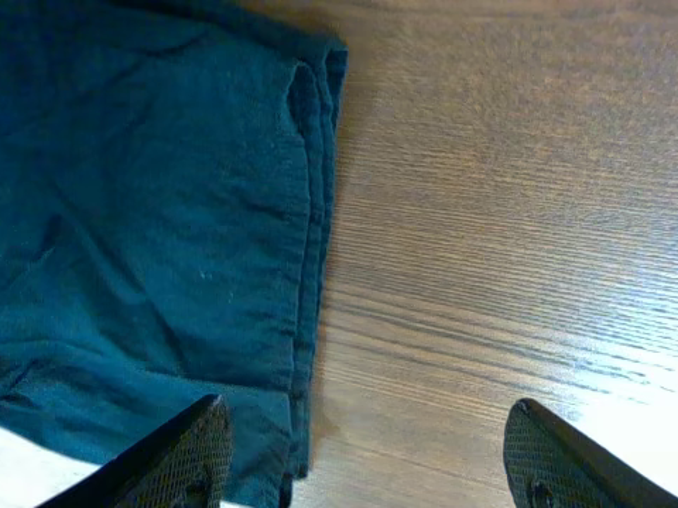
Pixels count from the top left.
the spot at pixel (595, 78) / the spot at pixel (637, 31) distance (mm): 21
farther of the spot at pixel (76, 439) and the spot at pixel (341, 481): spot at pixel (76, 439)
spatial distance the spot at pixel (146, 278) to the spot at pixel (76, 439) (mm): 161
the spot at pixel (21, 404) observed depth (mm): 359
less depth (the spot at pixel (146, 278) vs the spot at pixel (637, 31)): spot at pixel (637, 31)
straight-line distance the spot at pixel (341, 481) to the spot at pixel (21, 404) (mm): 251
